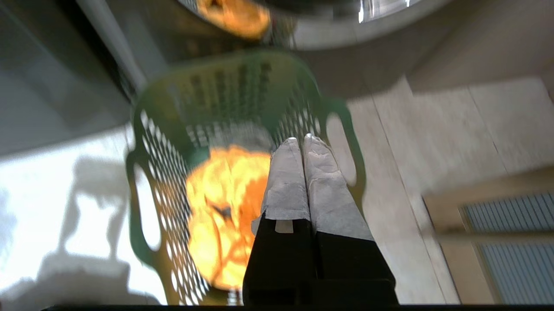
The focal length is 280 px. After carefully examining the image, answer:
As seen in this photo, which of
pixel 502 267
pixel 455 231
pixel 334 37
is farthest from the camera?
pixel 455 231

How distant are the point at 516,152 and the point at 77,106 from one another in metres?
1.15

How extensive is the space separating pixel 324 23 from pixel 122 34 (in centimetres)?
29.6

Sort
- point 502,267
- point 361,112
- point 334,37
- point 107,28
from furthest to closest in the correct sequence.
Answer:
point 361,112 > point 502,267 > point 334,37 > point 107,28

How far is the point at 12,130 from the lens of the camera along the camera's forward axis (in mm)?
536

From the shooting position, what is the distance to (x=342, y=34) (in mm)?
459

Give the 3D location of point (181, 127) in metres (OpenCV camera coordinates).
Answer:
(-0.190, -0.056, 0.541)

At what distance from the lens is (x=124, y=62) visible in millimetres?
470

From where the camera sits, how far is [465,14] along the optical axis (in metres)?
0.55

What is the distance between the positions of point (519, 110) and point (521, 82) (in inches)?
4.13

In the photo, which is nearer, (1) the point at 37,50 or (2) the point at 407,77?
(1) the point at 37,50

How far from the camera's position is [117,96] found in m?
0.58

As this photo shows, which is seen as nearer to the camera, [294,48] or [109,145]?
[294,48]

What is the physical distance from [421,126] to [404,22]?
43.6cm

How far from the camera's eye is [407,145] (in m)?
0.79

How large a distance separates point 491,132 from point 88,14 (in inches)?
40.20

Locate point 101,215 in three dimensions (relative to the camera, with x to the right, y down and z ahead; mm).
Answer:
(-400, 132, 622)

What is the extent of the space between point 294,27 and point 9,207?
702 millimetres

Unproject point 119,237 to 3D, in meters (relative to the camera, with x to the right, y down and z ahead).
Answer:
(-0.355, 0.180, 0.613)

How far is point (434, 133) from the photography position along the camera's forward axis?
0.82 m

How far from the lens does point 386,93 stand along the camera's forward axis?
82.9 cm

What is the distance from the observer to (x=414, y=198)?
0.75 m

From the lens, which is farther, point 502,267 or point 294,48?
point 502,267
